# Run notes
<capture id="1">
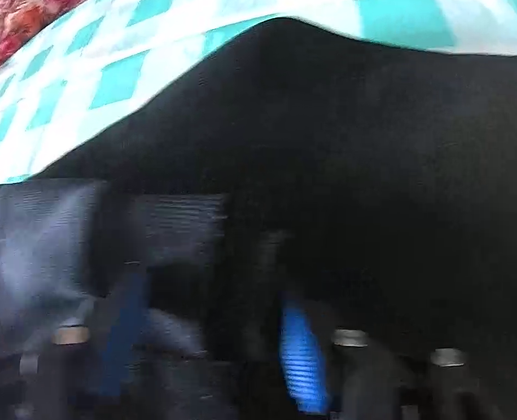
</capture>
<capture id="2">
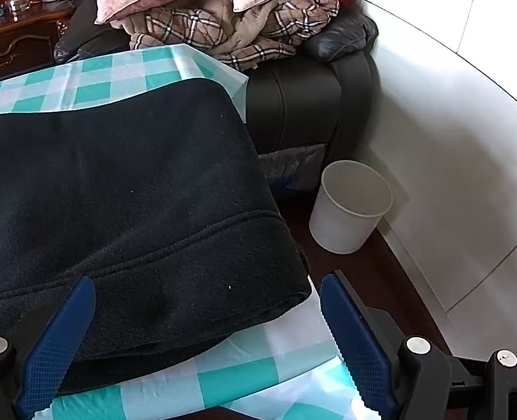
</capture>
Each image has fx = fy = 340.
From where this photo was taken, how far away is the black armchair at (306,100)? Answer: 32.5 inches
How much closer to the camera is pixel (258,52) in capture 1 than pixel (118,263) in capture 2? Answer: 1.3 inches
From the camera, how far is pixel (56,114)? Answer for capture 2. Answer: 10.6 inches
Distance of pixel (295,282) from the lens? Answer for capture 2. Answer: 7.4 inches
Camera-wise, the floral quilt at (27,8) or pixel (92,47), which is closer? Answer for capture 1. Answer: pixel (92,47)
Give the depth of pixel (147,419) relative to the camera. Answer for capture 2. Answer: 7.8 inches
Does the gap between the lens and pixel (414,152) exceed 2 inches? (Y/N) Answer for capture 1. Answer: Y
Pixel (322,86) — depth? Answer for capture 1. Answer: 5.5 inches
